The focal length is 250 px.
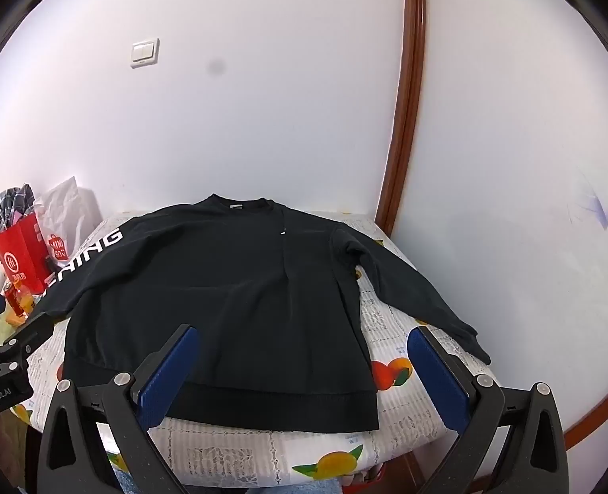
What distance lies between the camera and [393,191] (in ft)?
2.503

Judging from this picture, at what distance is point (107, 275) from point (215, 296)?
242 millimetres

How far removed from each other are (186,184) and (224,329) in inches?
20.57

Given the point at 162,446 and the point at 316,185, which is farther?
the point at 316,185

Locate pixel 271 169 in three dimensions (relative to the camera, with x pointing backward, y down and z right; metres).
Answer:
(-0.717, -0.232, -0.098)

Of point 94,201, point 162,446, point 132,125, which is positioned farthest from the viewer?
point 94,201

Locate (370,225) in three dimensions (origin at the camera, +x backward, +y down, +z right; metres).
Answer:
(-0.770, -0.070, 0.211)

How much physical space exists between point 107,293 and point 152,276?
106mm

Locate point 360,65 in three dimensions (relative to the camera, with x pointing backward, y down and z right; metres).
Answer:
(-0.572, -0.532, 0.165)

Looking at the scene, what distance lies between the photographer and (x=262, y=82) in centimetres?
57.2

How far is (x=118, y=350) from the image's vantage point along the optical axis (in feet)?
0.913

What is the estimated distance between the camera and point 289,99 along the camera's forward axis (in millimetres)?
612

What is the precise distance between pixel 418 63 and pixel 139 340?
0.926 m

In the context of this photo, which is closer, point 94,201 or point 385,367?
point 385,367

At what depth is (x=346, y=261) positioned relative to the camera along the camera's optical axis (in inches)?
20.51

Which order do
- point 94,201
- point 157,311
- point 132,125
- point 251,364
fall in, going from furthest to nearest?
point 94,201
point 132,125
point 157,311
point 251,364

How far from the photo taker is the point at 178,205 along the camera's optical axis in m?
0.667

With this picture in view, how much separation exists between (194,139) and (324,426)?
73.5cm

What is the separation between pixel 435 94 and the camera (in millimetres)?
511

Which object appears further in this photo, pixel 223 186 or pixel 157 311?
pixel 223 186

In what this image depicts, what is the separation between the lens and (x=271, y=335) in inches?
13.86

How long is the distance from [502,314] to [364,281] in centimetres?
31.7

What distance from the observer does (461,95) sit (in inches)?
16.62
